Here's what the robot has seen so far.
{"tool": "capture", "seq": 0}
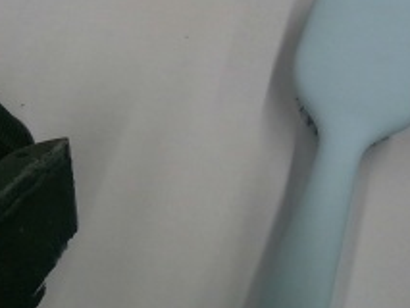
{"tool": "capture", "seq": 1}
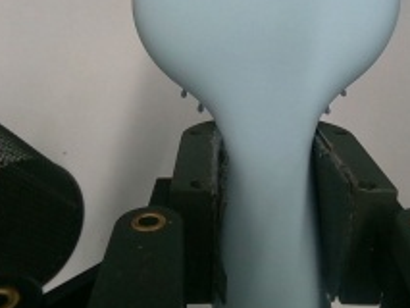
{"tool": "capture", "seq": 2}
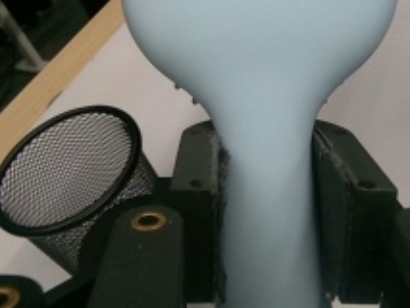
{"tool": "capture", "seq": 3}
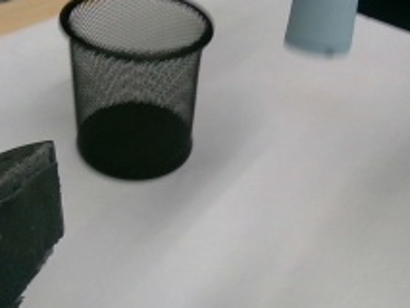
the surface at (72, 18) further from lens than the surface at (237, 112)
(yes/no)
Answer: no
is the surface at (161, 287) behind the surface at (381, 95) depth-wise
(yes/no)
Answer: no
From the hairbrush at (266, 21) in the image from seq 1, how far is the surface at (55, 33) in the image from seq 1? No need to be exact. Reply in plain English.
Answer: Straight-line distance, the hairbrush at (266, 21) in the image from seq 1 to the surface at (55, 33) in the image from seq 1: 280 mm.
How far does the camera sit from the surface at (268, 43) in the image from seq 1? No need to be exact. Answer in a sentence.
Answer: The image puts the surface at (268, 43) in the image from seq 1 at a depth of 84 mm.
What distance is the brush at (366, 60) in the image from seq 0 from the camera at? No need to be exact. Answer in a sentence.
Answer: The brush at (366, 60) in the image from seq 0 appears at a camera distance of 197 mm.
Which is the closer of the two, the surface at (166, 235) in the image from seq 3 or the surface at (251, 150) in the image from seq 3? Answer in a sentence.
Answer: The surface at (166, 235) in the image from seq 3 and the surface at (251, 150) in the image from seq 3 differ in depth, and the closer of them is the surface at (166, 235) in the image from seq 3.
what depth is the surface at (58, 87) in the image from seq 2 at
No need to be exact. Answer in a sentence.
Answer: The camera is separated from the surface at (58, 87) in the image from seq 2 by 510 mm.
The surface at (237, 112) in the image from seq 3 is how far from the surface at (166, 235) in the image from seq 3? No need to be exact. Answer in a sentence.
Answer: The direct distance between the surface at (166, 235) in the image from seq 3 and the surface at (237, 112) in the image from seq 3 works out to 141 mm.
